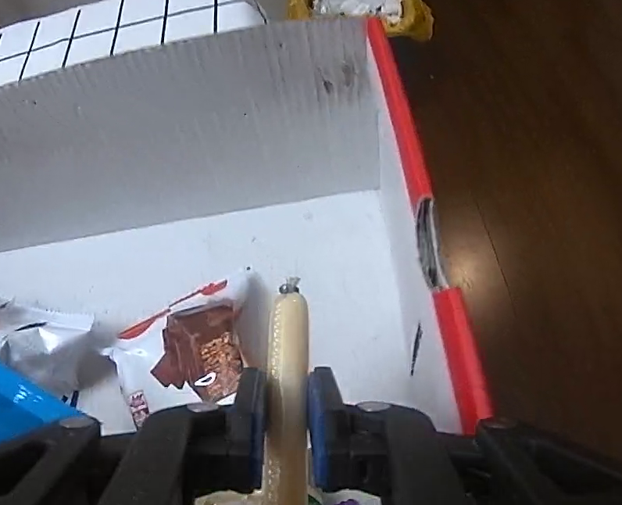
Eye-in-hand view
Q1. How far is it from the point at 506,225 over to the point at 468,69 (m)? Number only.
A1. 0.472

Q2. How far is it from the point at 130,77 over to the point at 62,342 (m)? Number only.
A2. 0.111

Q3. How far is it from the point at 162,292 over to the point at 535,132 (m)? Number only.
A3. 1.169

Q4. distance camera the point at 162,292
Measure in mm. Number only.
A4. 271

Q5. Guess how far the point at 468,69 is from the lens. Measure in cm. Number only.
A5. 136.7

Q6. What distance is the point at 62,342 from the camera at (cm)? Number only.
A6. 22.2

